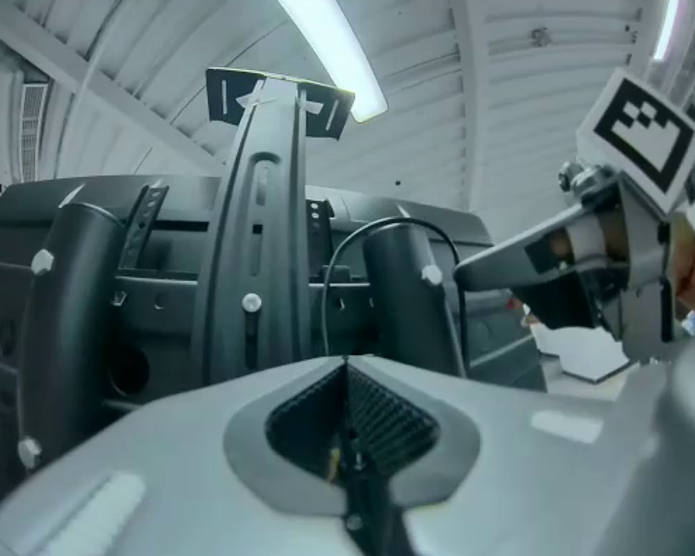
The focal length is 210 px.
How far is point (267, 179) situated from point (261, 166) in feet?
0.057

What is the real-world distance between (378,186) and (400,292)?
7.249ft

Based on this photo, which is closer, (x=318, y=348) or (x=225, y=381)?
(x=225, y=381)

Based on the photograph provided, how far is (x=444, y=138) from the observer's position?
1.557 metres

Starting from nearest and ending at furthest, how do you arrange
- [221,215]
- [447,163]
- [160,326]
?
[160,326] → [221,215] → [447,163]

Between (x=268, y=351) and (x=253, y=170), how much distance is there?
0.501 feet

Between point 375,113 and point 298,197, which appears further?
point 375,113

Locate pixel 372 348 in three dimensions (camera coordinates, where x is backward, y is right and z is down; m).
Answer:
(-0.155, 0.019, 0.053)

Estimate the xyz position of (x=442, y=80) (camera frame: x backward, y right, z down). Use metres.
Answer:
(-1.044, 0.694, -1.356)

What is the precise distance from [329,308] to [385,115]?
1.722m

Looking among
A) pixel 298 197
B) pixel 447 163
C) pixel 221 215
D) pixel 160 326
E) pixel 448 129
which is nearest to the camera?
pixel 160 326

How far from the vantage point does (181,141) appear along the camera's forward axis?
1044 millimetres

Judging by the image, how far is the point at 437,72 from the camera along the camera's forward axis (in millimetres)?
989

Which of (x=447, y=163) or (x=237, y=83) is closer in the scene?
(x=237, y=83)

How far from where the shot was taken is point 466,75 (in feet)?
3.229

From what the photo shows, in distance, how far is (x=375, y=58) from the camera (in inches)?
35.08

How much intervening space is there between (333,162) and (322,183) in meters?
0.278

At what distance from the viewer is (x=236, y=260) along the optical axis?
0.443 ft

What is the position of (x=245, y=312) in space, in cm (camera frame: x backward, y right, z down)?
(-12.7, -6.5, 2.3)

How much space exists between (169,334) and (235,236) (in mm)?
80

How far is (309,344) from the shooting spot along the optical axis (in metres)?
0.134

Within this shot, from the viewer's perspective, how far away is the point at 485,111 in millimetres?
1228

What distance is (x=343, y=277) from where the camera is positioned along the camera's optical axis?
7.21 inches
